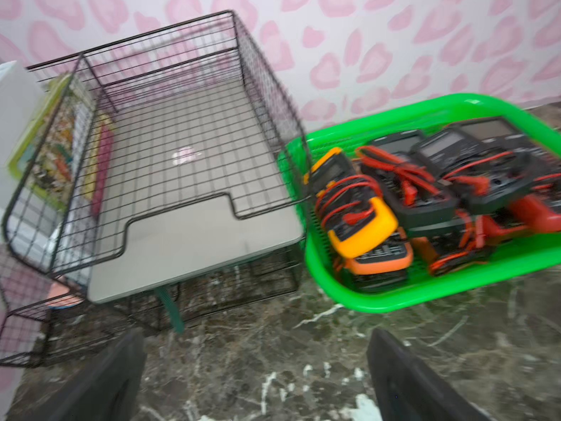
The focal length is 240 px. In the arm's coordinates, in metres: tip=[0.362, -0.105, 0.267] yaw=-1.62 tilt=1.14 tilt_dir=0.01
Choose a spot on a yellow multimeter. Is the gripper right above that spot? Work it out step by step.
Yellow multimeter: pixel (360, 226)
Where the gripper would land: (279, 388)
Gap right in the image: about 0.098 m
Gap up in the image: about 0.121 m
Image right, in the arm's axes = (cos(yaw), sin(yaw)) = (cos(-1.62), sin(-1.62)) = (-0.049, -0.999)
Image up, in the arm's axes = (-sin(yaw), cos(yaw)) = (0.999, -0.049)
Move = gap right * image right + gap up * image up = 0.098 * (-0.049, -0.999) + 0.121 * (0.999, -0.049) = (0.116, -0.104) m
New position = tip + move = (0.362, -0.105) + (0.116, -0.104) = (0.478, -0.209) m
Distance to move = sqrt(0.116^2 + (-0.104)^2) = 0.156 m
Lined up (within 0.02 m)? 0.156 >= 0.02, so no
